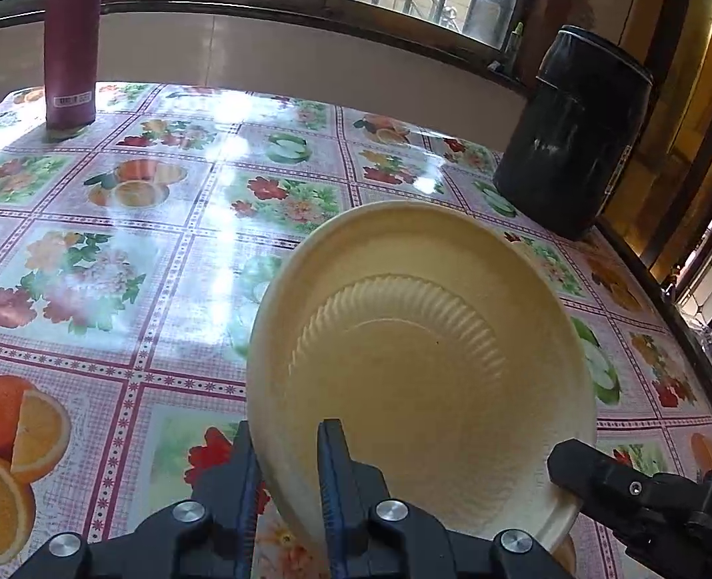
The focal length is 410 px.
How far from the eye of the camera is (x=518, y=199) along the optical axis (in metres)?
0.469

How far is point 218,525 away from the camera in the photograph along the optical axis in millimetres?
69

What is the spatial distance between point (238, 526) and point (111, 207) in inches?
10.47

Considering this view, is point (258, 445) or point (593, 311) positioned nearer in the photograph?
point (258, 445)

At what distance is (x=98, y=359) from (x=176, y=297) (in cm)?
5.9

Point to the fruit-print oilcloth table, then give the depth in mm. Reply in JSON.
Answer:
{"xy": [55, 288], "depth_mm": 186}

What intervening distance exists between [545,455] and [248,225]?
0.762 ft

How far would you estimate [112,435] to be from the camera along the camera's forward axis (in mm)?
140

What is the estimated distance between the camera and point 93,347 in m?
0.168

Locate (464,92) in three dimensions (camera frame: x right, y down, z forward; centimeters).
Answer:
(35.9, -61.7, 116.3)

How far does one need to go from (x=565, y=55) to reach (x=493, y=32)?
1117 mm

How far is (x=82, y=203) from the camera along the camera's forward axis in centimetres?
25.1

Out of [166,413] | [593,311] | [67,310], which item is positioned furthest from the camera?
[593,311]

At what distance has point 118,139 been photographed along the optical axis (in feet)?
1.129

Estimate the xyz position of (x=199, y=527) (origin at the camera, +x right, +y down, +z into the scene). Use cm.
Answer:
(-2.9, 4.6, 6.6)

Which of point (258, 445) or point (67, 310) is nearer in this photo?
point (258, 445)

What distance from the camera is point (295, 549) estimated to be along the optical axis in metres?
0.130

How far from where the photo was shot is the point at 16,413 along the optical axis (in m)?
0.128

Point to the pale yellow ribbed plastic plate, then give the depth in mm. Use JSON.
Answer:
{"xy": [428, 368], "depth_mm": 172}
